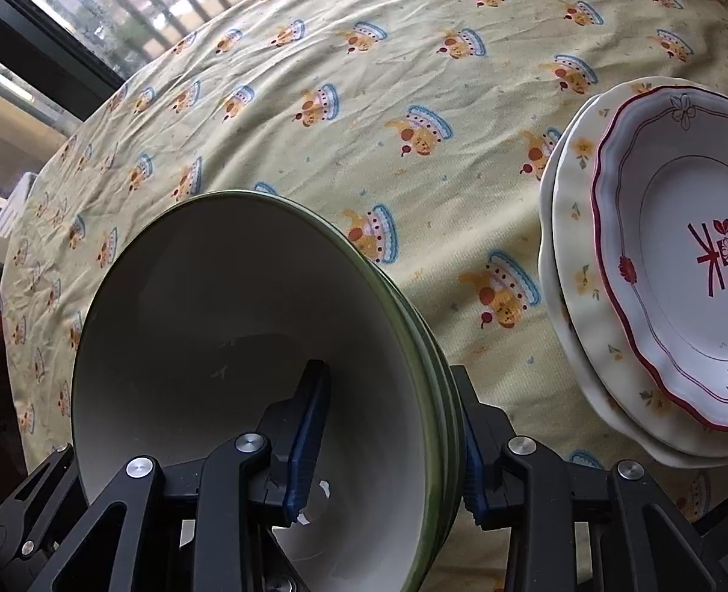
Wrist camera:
- Estimate the distance that separates the point at x=130, y=451 and the point at x=632, y=173. (in mm)
= 247
- Estimate the distance that separates the point at x=512, y=360 and the point at x=388, y=31. (in mm)
= 262
- Estimate the distance that separates the point at x=610, y=341 and the point at x=147, y=158. (in mm)
= 385
